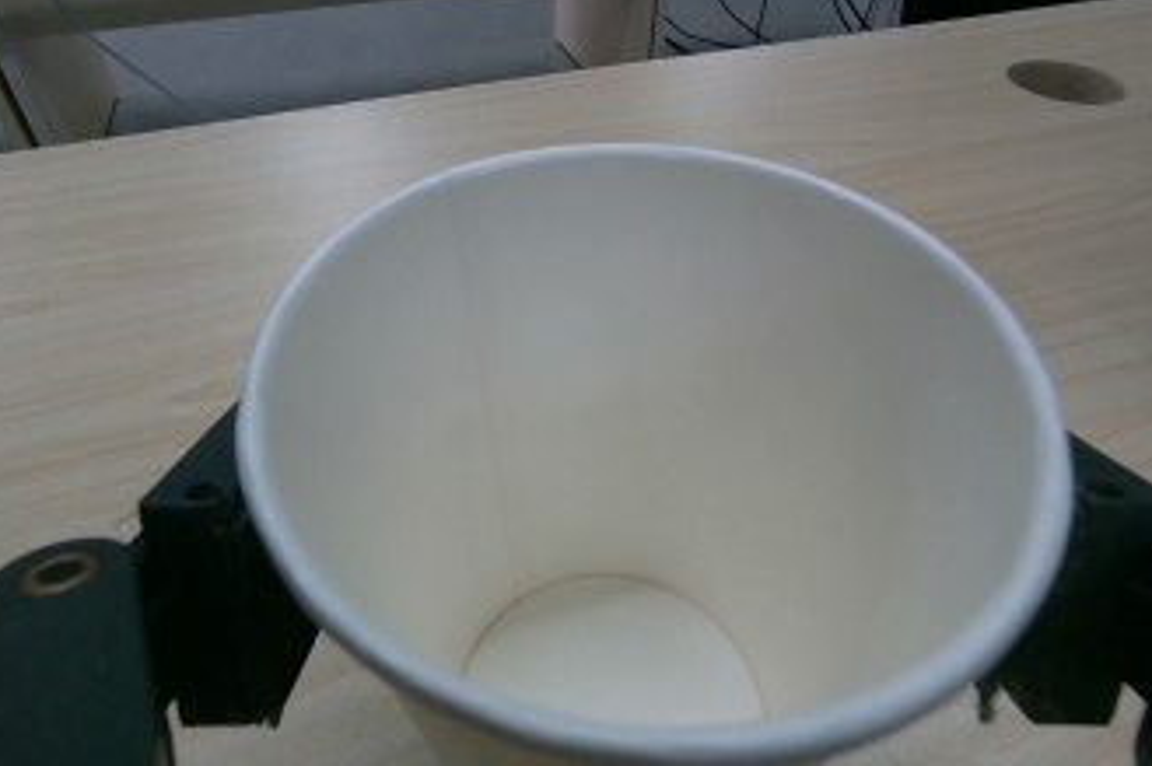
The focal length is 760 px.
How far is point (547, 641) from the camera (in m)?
0.140
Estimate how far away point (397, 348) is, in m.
0.092
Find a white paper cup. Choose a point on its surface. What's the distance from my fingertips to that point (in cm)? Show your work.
Where the fingertips would meet: pixel (618, 389), depth ≈ 11.2 cm
White paper cup: pixel (656, 466), depth ≈ 12.8 cm
Ahead = object depth - fingertip depth = 12.8 - 11.2 = 1.6 cm
Right of the fingertips ≈ 0.8 cm
Down from the fingertips ≈ 1.4 cm
Total distance = √(ahead² + right² + down²) = √(1.6² + 0.8² + 1.4²) = 2.3 cm
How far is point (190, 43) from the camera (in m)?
1.998
